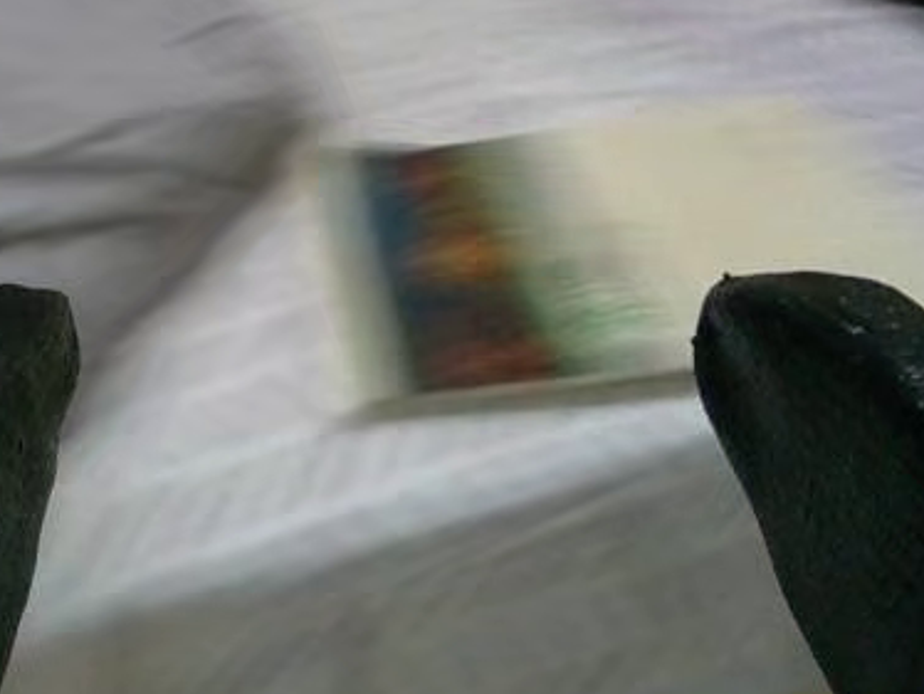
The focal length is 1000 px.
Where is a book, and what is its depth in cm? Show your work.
Pixel: (520, 263)
Endpoints: (333, 285), (917, 210)
Size in pixels = √((917 − 333)² + (285 − 210)²) = 589 px
Real size ≈ 29.6 cm
Depth = focal length × real size ÷ size in pixels = 1000 × 29.6 ÷ 589 = 50.3 cm
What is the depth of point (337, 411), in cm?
40.6
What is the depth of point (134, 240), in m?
0.444
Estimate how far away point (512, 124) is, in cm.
60.4
